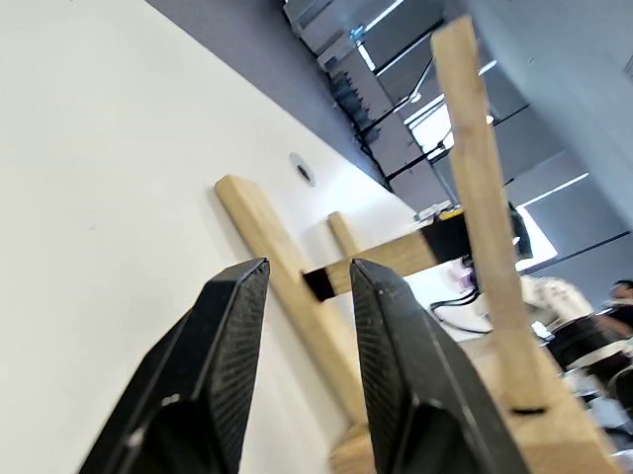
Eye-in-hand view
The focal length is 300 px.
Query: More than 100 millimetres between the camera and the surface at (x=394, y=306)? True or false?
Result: false
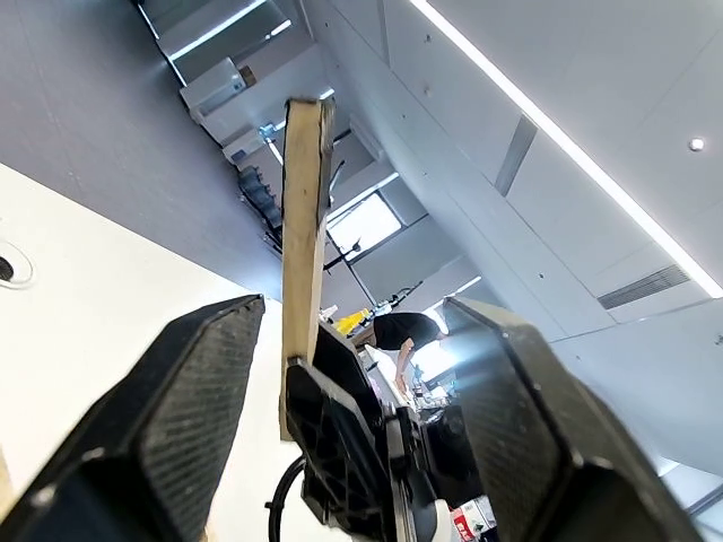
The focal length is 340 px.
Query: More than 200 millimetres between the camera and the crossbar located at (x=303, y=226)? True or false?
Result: false
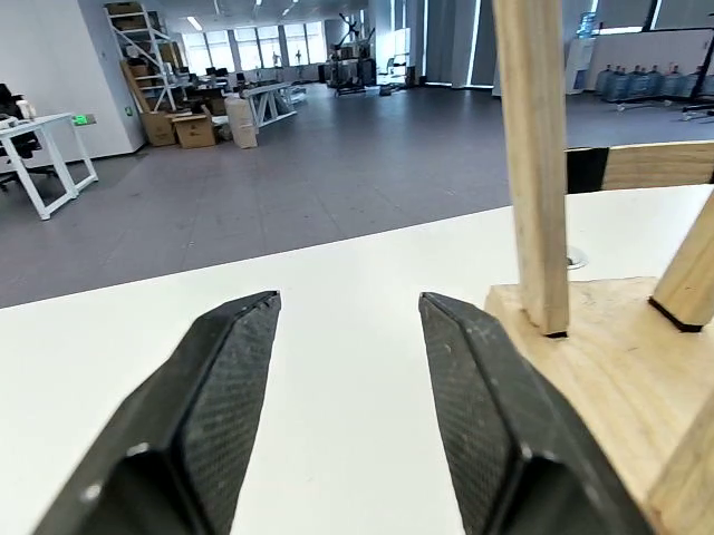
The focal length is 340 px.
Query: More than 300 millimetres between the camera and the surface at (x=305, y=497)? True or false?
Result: false
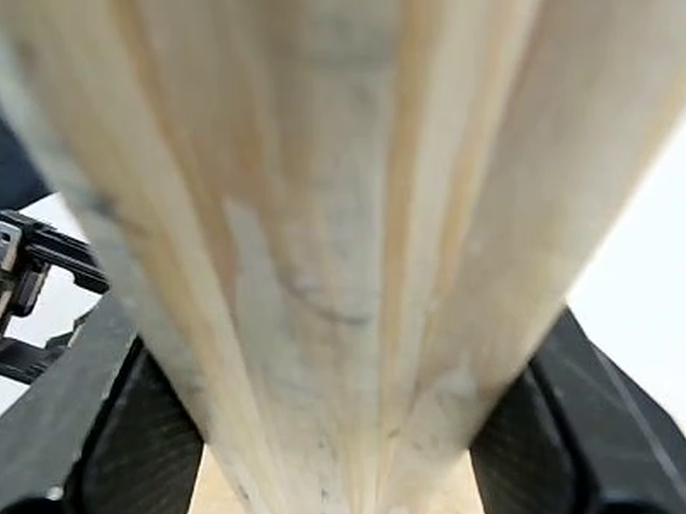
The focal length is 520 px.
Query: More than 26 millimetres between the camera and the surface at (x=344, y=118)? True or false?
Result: true
